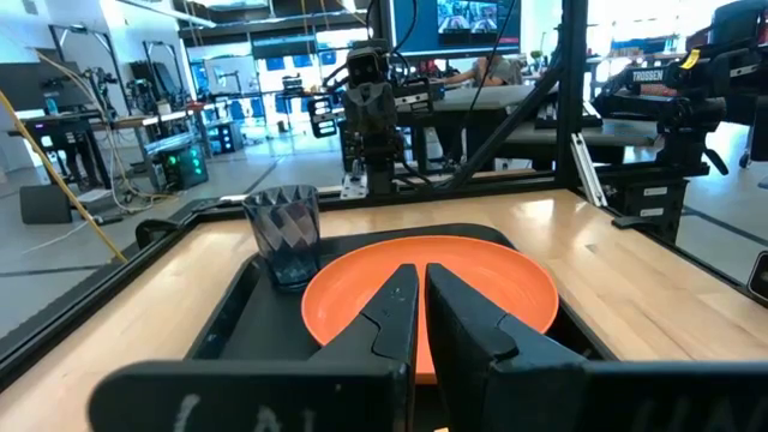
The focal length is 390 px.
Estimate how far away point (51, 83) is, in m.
3.63
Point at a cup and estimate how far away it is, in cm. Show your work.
Location: (281, 208)
Endpoints: (256, 240), (318, 236)
Span in pixels = √((318 − 256)² + (240 − 236)²) = 62 px
Real span ≈ 7.6 cm
Depth = focal length × real span ÷ span in pixels = 390 × 7.6 ÷ 62 = 47.8 cm
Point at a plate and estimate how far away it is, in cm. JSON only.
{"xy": [505, 275], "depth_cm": 43.4}
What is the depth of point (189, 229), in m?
0.72
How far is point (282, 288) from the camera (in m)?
0.49
